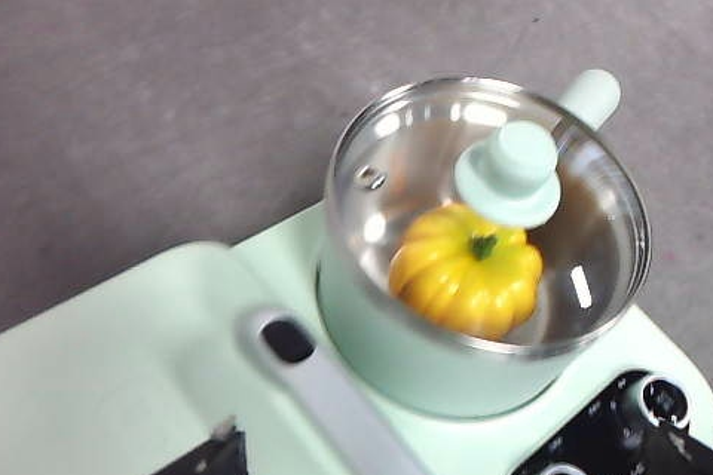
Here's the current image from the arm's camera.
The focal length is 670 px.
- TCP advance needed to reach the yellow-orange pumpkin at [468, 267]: 0.203m
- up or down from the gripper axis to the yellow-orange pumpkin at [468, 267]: down
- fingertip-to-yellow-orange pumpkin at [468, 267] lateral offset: right by 0.009m
